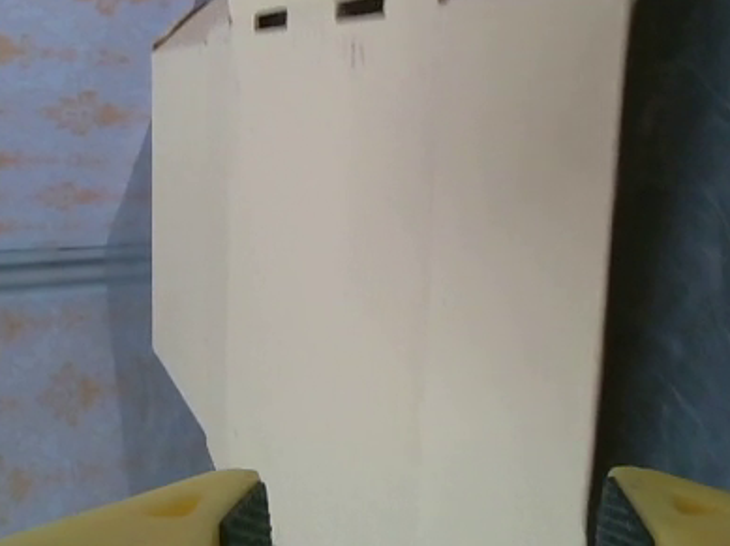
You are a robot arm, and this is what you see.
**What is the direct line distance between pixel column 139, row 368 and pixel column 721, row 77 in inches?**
Pixel column 139, row 368 and pixel column 721, row 77 sit about 20.2 in from each other.

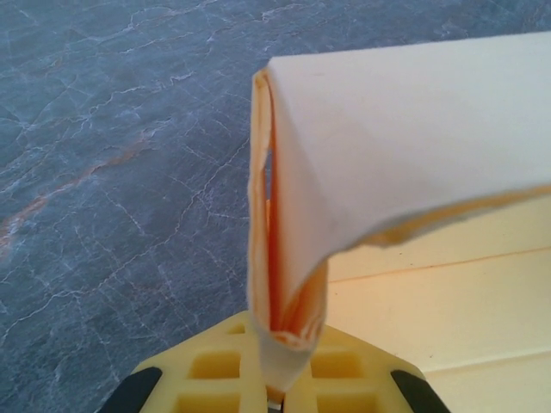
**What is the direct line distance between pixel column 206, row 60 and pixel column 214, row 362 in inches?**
Pixel column 206, row 60 and pixel column 214, row 362 sit about 7.7 in from each other.

